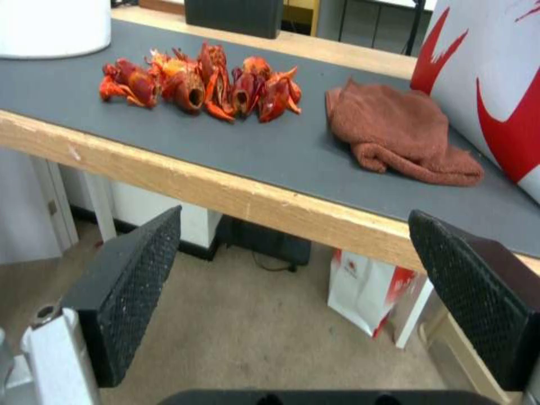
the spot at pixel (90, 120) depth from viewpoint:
9.8 in.
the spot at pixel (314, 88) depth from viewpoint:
16.4 in.
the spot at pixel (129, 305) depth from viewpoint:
3.1 in.
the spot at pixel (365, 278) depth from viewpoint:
38.7 in.
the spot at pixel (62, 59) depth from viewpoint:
14.4 in.
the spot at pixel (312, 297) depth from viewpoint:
44.9 in.
